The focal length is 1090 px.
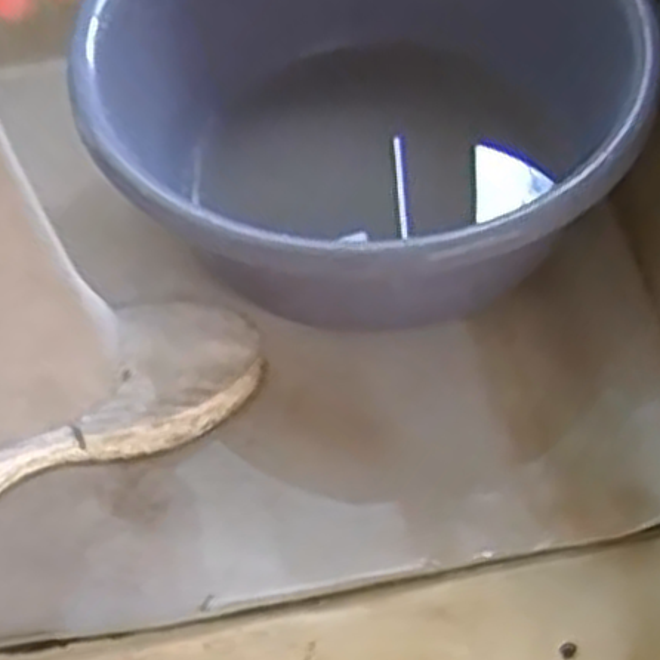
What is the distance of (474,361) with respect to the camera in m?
0.707

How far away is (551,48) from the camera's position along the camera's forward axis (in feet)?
2.536

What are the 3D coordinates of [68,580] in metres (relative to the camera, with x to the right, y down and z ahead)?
(-0.149, 0.145, 0.637)

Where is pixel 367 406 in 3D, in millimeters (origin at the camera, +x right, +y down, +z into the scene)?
(24, 48, 688)

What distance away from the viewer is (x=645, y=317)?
695 mm

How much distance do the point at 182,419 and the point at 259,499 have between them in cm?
7.0

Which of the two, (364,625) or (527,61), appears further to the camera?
(527,61)

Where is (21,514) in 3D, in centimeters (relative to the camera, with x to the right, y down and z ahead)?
(-18.2, 11.1, 66.9)

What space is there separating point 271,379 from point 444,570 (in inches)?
6.84

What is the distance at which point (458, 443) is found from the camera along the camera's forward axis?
66.5 centimetres

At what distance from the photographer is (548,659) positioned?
57.2 centimetres

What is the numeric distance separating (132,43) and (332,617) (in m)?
0.436

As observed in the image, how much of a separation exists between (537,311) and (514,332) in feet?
0.073

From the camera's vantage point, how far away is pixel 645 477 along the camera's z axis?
24.53 inches

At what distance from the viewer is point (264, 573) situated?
625mm

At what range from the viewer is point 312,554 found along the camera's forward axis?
630 millimetres

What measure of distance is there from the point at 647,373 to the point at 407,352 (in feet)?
0.511

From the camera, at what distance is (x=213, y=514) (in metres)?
0.657

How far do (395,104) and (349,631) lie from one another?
415mm
